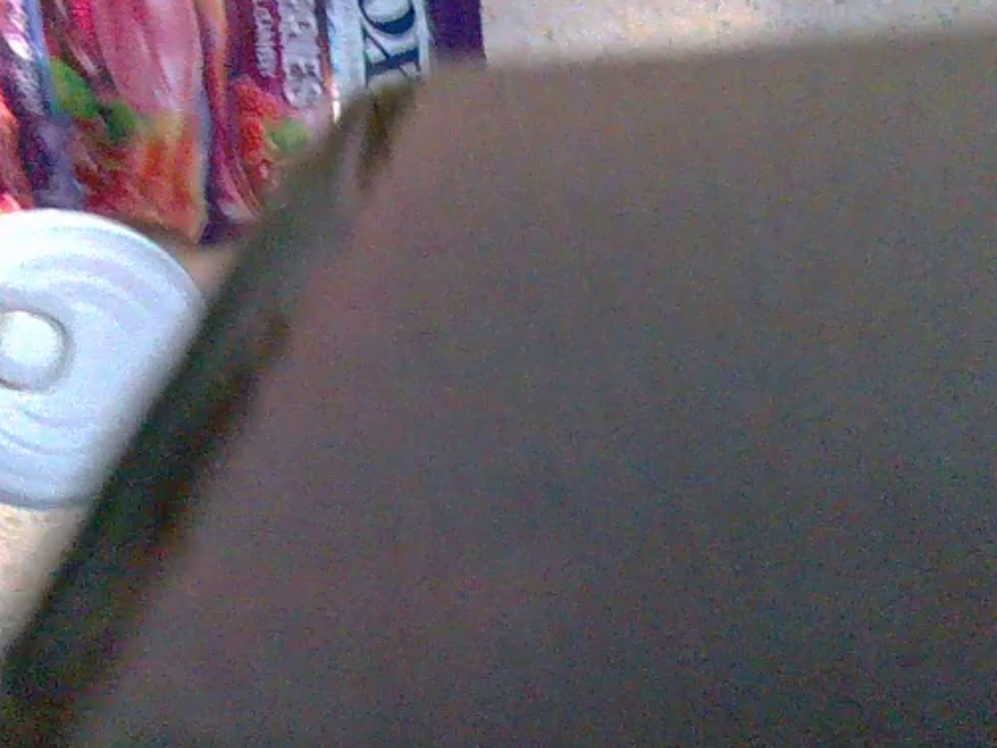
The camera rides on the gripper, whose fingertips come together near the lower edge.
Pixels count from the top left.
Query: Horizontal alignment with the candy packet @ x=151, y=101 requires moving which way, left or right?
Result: I'm going with left.
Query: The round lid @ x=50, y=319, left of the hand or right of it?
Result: Hmm, left.
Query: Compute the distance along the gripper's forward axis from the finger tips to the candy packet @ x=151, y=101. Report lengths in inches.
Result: Something like 7.4 in.
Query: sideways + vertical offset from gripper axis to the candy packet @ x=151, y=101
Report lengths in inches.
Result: Shift 4.9 in to the left and 2.4 in up.
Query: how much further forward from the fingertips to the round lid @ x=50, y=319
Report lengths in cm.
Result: 11.5 cm or so.
